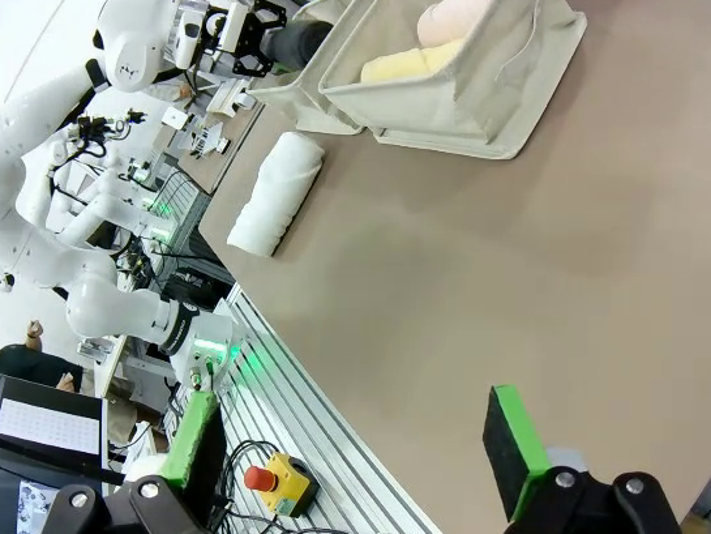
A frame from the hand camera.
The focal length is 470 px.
* **the point at x=372, y=482 depth (from camera):** 61.3 cm.
* **the point at x=350, y=287 or the point at x=480, y=491 in front:** The point at x=480, y=491.
* **deeper of the point at x=668, y=45 and the point at x=355, y=67:** The point at x=355, y=67.
* **range to the point at x=260, y=42:** 71.5 cm.
* **range to the point at x=146, y=12:** 63.0 cm.
